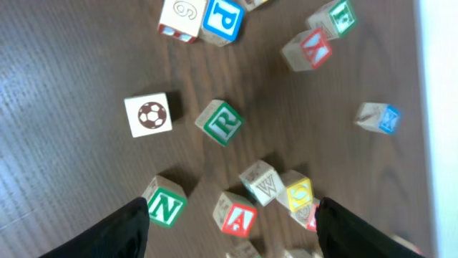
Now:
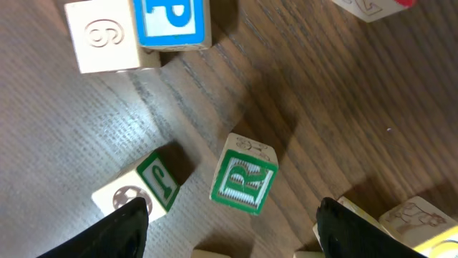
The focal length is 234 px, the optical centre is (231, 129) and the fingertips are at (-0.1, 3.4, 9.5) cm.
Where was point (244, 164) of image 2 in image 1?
[228, 113]
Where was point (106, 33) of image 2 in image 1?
[187, 10]
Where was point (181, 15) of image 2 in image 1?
[228, 24]
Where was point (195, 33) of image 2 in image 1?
[231, 35]
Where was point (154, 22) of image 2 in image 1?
[214, 19]
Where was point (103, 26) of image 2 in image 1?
[187, 6]
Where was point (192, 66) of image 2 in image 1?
[207, 52]
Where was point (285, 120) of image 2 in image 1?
[245, 104]
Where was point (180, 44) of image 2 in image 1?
[221, 36]
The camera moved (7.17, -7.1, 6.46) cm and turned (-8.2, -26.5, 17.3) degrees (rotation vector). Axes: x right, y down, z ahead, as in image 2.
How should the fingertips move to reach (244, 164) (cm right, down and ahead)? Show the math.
In image 1: (228, 113)
Lens distortion: small
With the camera's turn undone = (228, 113) rotated by (8.2, 26.5, -17.3) degrees = (332, 59)
Disparity in y = 59 − 164 = -105 px
Pixels from centre = 59 − 129 = -70 px
Depth = (focal length × move down − pixels from centre × move ahead) ÷ disparity = (234 × (-7.1) − (-70) × 6.46) ÷ (-105) = (-1661.4 − (-452.2)) ÷ (-105) = -1209.2 ÷ (-105) = 11.5 cm
Right of the camera = (x − centre x) × depth ÷ focal length = (244 − 231) × 11.5 ÷ 234 = 0.6 cm
Down from the camera = (y − centre y) × depth ÷ focal length = (164 − 129) × 11.5 ÷ 234 = 1.7 cm
From the fingertips = (right, down, depth) − fingertips = (0.6, 1.7, 11.5) − (-0.1, 3.4, 9.5) = (0.7, -1.7, 2.0) cm
Between the fingers? no
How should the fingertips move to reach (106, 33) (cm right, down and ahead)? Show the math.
In image 1: (187, 10)
Lens distortion: small
With the camera's turn undone = (187, 10) rotated by (8.2, 26.5, -17.3) degrees = (255, -30)
Disparity in x = 255 − 106 = 149 px
Pixels from centre = 255 − 231 = 24 px
Depth = (focal length × move right − pixels from centre × move ahead) ÷ disparity = (234 × 7.17 − 24 × 6.46) ÷ 149 = (1677.78 − 155.04) ÷ 149 = 1522.74 ÷ 149 = 10.2 cm
Right of the camera = (x − centre x) × depth ÷ focal length = (106 − 231) × 10.2 ÷ 234 = -5.4 cm
Down from the camera = (y − centre y) × depth ÷ focal length = (33 − 129) × 10.2 ÷ 234 = -4.2 cm
From the fingertips = (right, down, depth) − fingertips = (-5.4, -4.2, 10.2) − (-0.1, 3.4, 9.5) = (-5.3, -7.6, 0.7) cm
Between the fingers? no
